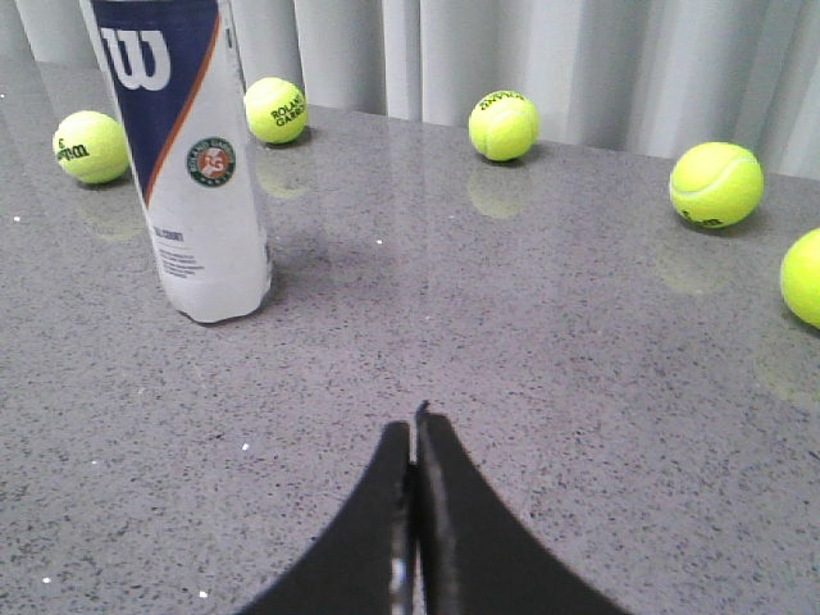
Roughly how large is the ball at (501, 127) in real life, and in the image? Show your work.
Real span ≈ 6.7 cm
Endpoints: (478, 150), (529, 100)
Apparent span = √((529 − 478)² + (150 − 100)²) = 71 px
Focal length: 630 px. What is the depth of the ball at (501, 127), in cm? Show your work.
Distance = focal length × real span ÷ apparent span = 630 × 6.7 ÷ 71 = 59.5 cm
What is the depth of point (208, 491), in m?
0.320
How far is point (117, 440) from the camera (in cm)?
34.9
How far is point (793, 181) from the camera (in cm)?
58.9
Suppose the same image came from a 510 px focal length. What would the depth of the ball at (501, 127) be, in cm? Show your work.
Distance = focal length × real span ÷ apparent span = 510 × 6.7 ÷ 71 = 48.1 cm
